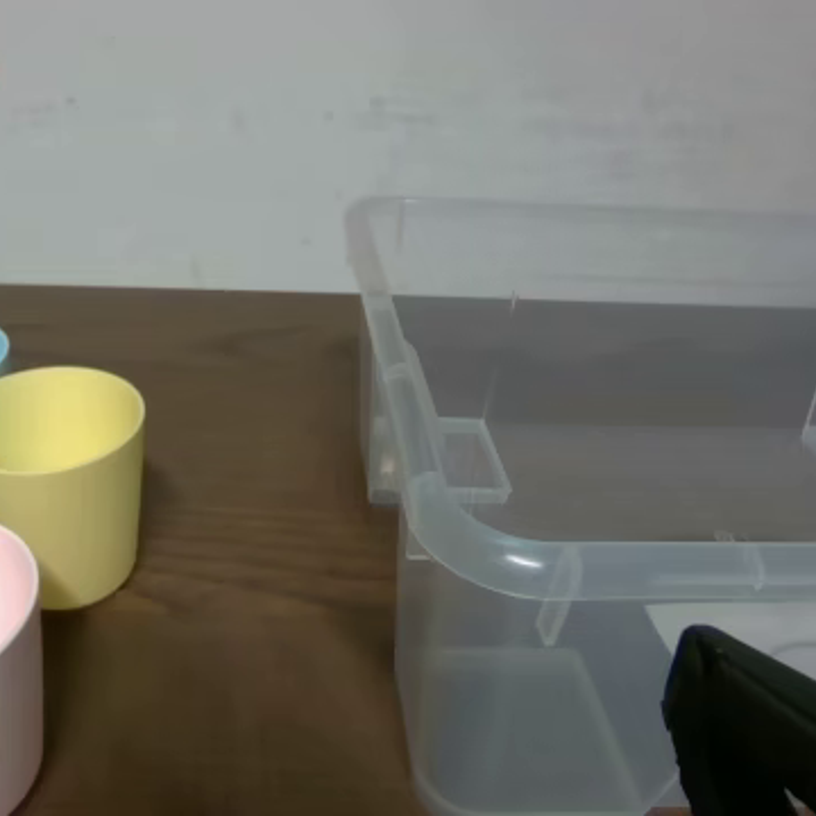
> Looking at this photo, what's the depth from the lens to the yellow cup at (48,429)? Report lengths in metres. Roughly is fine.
It's 0.33 m away.
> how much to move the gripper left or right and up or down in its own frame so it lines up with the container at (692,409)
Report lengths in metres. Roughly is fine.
The sideways and vertical offset from the gripper's axis to the container at (692,409) is 0.24 m to the right and 0.13 m down.
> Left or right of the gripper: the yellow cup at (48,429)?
It's left for the yellow cup at (48,429).
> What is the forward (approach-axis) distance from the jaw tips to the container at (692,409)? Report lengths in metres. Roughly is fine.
0.33 m.
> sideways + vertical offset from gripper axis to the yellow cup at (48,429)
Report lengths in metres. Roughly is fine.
The gripper should go 0.11 m to the left and 0.08 m down.
